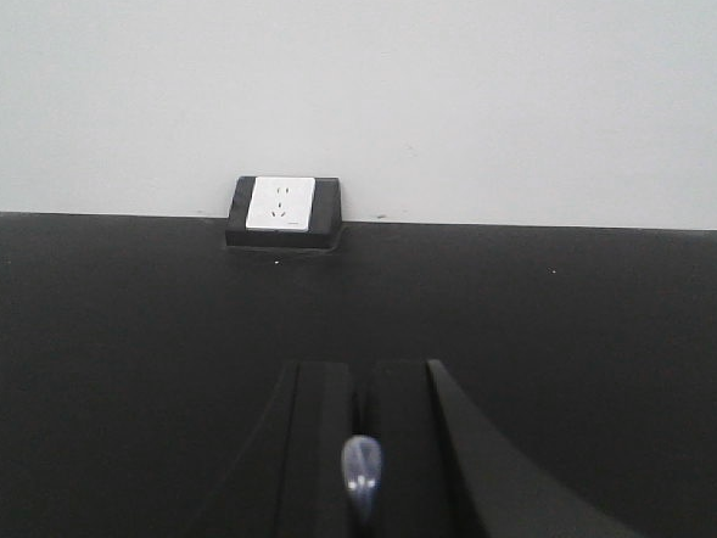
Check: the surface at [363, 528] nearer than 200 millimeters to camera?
Yes
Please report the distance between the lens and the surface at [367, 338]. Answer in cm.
~60.9 centimeters
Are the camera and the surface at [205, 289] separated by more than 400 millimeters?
Yes
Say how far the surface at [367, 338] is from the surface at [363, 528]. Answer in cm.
~53.2 centimeters
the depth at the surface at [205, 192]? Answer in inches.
~33.9 inches
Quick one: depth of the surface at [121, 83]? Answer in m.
~0.797 meters
